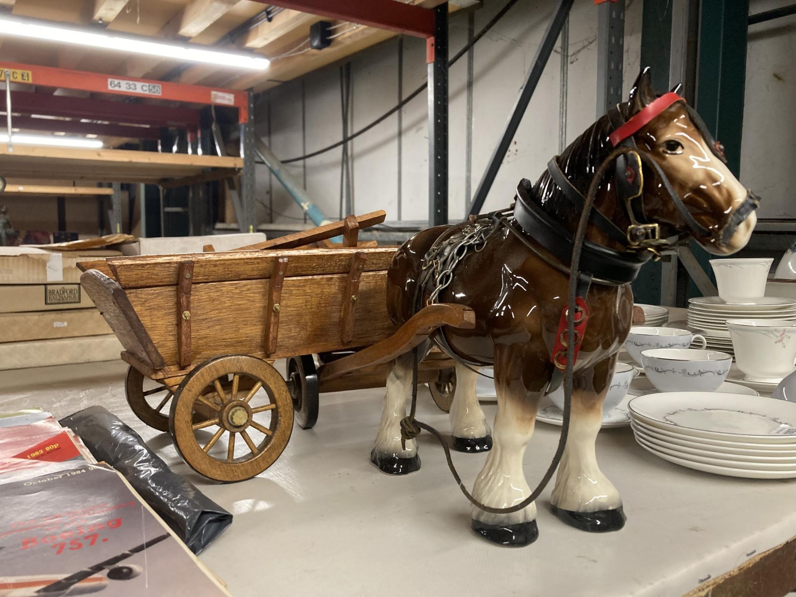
If I'm looking through this camera, how far away is the white teacup located at (613, 389)?
Answer:
roughly 839 millimetres
The spot at (711, 177): more than 300 millimetres from the lens or not? True or false?
Answer:
true
Which object has the greater depth, the white bowl located at (686, 368) or the black plastic bag located at (151, 477)?
Answer:
the white bowl
How far does the spot at (624, 152) lie from the point of view of this shot?
Answer:
roughly 638 millimetres
Determine whether the spot at (593, 392) is positioned at a distance of less than 300 millimetres from the camera. True or false?
Answer:
false
What distance separates the spot at (709, 452) from the camera?
Answer:
roughly 752 millimetres
